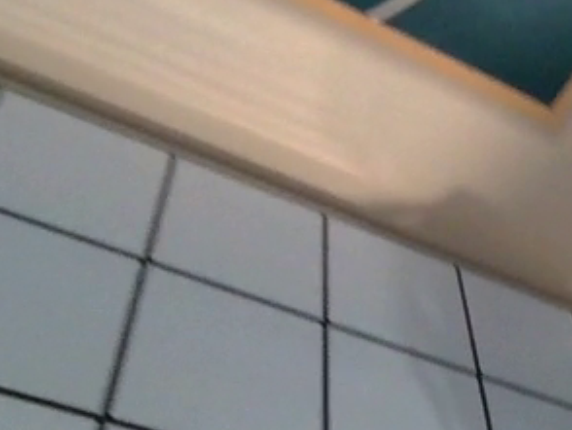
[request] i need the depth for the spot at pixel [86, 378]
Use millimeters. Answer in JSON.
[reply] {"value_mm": 325}
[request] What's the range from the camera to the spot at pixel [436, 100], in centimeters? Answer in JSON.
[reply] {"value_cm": 48.8}
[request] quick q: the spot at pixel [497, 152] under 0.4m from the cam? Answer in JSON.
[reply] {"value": false}
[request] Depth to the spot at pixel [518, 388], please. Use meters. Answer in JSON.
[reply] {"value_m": 0.441}
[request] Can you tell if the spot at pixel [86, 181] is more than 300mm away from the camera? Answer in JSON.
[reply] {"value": true}
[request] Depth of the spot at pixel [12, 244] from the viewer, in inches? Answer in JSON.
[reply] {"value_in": 14.4}
